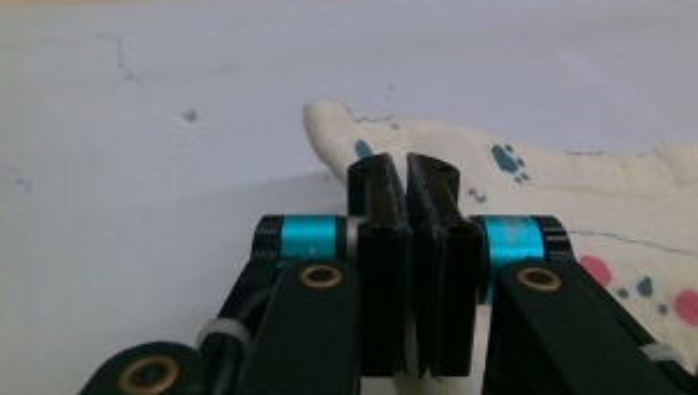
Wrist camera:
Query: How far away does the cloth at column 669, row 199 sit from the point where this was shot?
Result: 7.4 inches
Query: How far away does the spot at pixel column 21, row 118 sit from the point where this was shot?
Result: 7.1 inches
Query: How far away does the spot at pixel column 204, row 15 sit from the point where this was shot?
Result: 9.5 inches
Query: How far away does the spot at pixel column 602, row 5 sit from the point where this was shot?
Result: 11.8 inches
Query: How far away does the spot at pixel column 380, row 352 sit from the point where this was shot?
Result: 3.1 inches
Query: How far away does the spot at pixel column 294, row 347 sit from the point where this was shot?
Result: 2.2 inches
